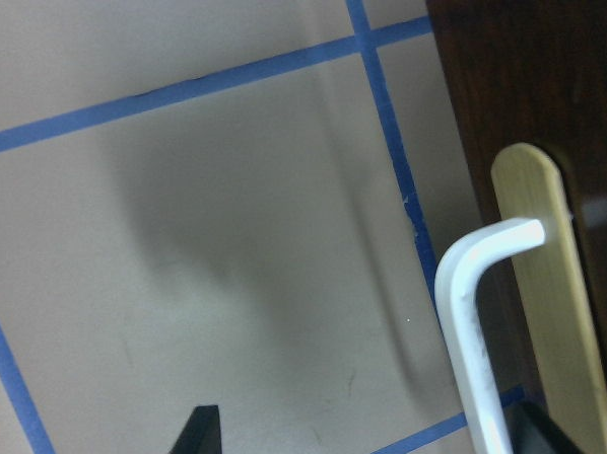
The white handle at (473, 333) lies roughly 4.7 centimeters from the fingertips.
